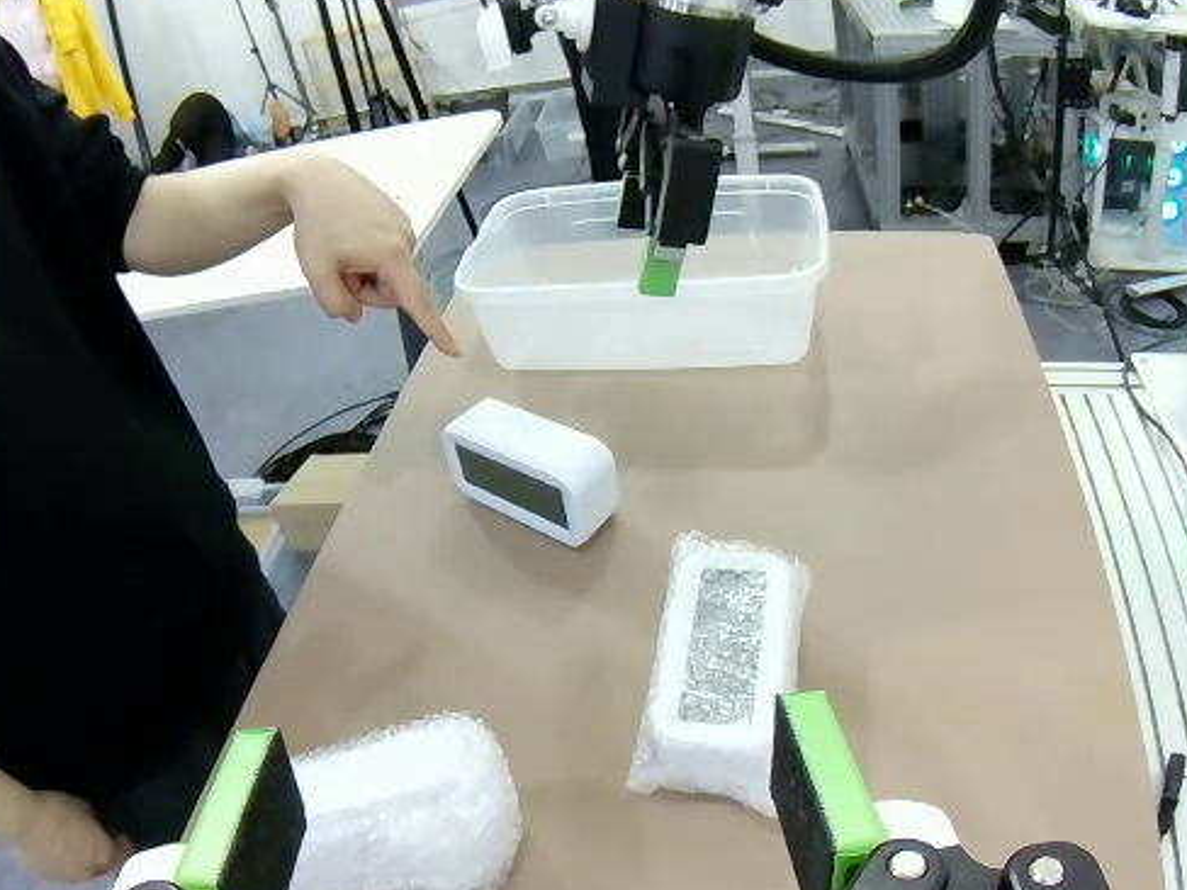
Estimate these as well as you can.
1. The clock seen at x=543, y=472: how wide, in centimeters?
8.4
